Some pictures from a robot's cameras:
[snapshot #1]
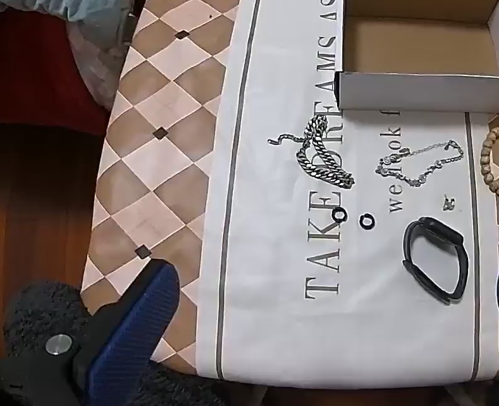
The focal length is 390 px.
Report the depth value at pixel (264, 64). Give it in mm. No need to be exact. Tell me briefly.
Roughly 382 millimeters.
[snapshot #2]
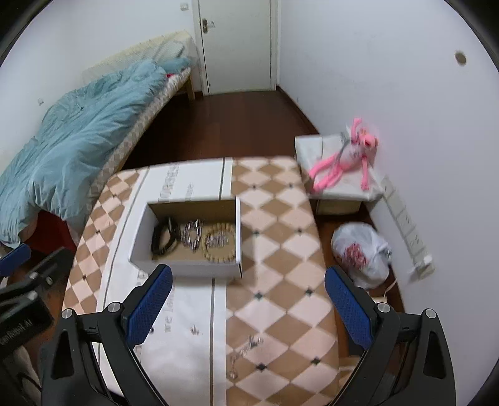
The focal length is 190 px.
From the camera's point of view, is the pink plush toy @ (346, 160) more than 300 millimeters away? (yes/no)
Yes.
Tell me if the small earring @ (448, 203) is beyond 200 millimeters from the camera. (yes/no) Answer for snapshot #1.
Yes.
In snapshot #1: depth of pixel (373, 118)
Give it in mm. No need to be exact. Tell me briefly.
345 millimeters or so.
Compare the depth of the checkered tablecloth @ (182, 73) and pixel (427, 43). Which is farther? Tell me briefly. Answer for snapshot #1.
The checkered tablecloth @ (182, 73) is further.
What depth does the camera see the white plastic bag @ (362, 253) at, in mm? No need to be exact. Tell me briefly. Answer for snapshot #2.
The camera is 582 millimeters from the white plastic bag @ (362, 253).
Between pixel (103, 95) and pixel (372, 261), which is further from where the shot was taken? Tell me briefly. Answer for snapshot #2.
I think pixel (103, 95).
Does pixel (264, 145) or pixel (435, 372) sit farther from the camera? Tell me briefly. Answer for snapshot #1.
Pixel (264, 145) is deeper.
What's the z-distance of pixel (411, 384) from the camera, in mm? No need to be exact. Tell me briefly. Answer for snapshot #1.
Pixel (411, 384) sits about 294 millimeters away.
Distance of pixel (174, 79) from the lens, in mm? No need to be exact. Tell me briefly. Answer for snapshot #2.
I'd say 1229 millimeters.
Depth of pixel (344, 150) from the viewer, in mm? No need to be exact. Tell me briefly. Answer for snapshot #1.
Around 344 millimeters.
